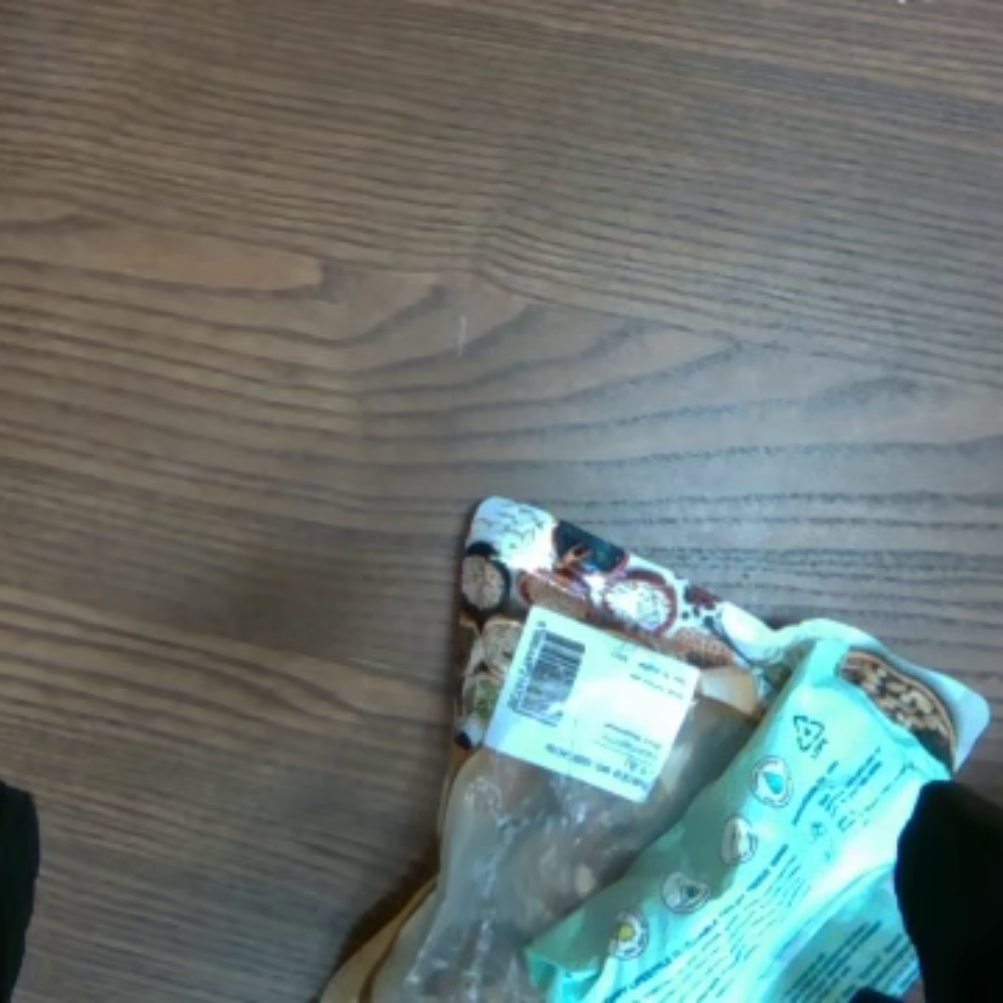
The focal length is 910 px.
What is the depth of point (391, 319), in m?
0.282
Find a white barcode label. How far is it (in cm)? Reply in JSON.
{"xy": [597, 695], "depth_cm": 24.0}
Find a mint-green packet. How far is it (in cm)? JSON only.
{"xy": [745, 915], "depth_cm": 21.9}
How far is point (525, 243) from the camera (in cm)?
28.2
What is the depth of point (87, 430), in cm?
28.5
